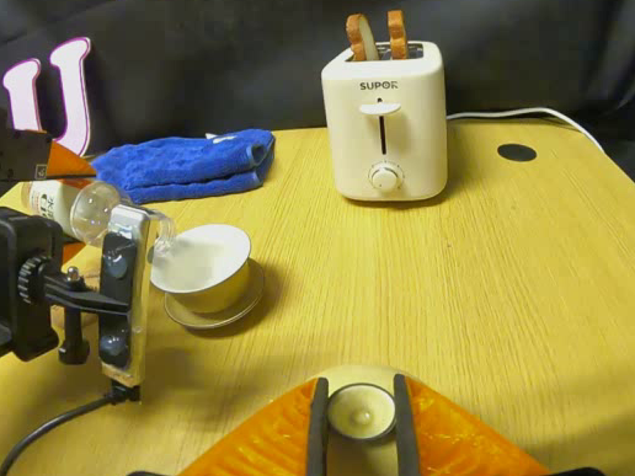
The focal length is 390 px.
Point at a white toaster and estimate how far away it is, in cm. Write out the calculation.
Position in the image: (387, 119)
Edge pixels: (328, 126), (446, 118)
Size in the image = sqrt((446 - 328)**2 + (126 - 118)**2) = 118 px
Real size ~ 11.9 cm
Depth = focal length * real size / size in the image = 390 * 11.9 / 118 = 39.3 cm
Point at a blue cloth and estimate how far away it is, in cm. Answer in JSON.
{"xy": [167, 169], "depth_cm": 50.8}
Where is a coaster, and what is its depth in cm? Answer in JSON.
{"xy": [195, 320], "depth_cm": 28.9}
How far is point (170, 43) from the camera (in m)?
0.568
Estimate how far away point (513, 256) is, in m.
0.337
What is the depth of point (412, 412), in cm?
11.4
